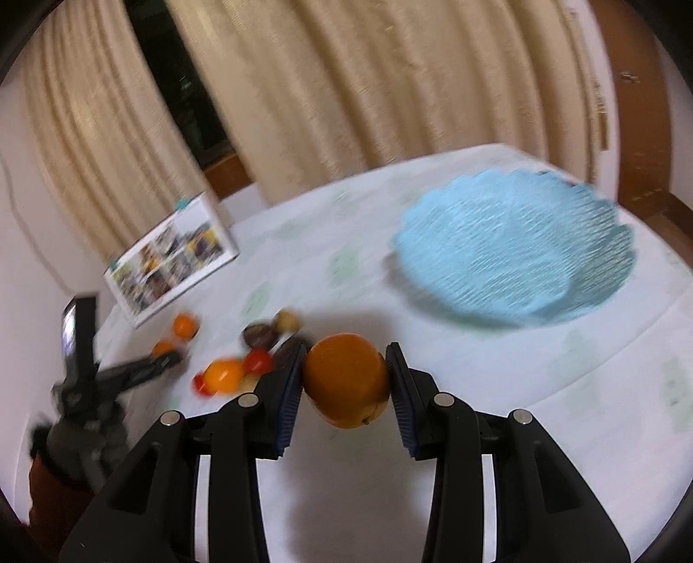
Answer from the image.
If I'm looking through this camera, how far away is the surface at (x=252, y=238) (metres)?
Approximately 0.514 metres.
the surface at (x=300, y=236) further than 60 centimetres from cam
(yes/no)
No
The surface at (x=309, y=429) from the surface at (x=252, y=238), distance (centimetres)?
Around 42.4 centimetres.
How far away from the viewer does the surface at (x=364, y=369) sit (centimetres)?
Its depth is about 9.8 centimetres.
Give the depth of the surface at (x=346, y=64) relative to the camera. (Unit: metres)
Its depth is about 0.460 metres.
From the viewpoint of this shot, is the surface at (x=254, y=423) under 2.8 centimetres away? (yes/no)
No
